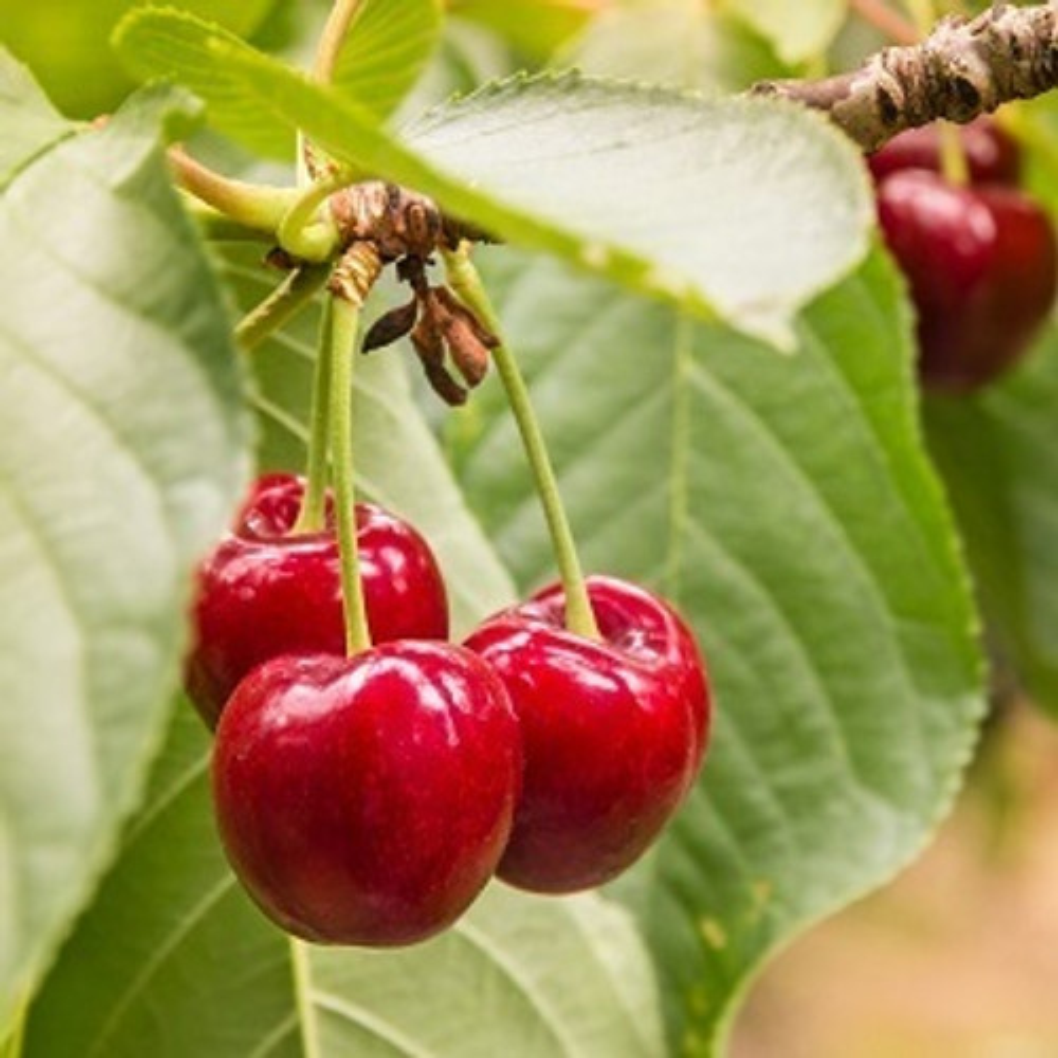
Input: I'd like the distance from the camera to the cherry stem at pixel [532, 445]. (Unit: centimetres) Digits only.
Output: 33.0
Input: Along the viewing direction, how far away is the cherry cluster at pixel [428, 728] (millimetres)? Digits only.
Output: 303
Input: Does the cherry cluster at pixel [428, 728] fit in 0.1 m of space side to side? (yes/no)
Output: Yes.
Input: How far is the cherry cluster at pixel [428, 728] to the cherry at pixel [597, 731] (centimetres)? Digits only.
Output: 2.2
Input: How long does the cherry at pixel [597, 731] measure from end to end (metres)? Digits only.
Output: 0.025
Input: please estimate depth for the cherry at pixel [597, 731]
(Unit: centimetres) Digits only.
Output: 32.0
